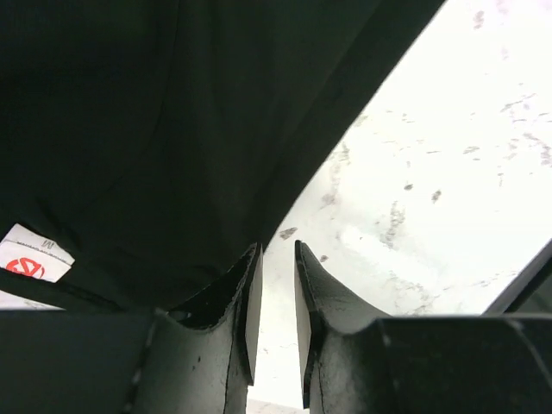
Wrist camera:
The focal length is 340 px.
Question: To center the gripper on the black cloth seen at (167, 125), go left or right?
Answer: Left.

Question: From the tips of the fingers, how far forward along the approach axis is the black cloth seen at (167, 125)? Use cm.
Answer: 4.9 cm.

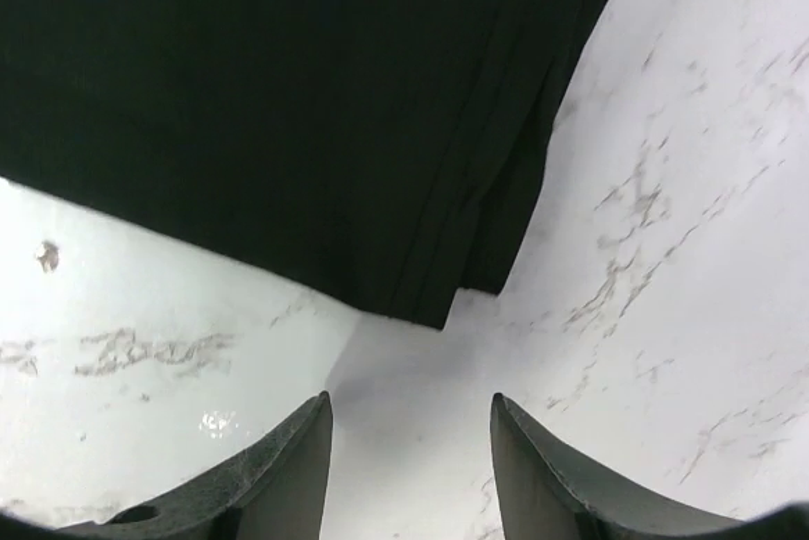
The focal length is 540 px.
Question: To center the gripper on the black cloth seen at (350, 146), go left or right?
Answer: Left.

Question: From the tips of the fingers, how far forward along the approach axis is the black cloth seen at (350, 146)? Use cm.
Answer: 3.7 cm.

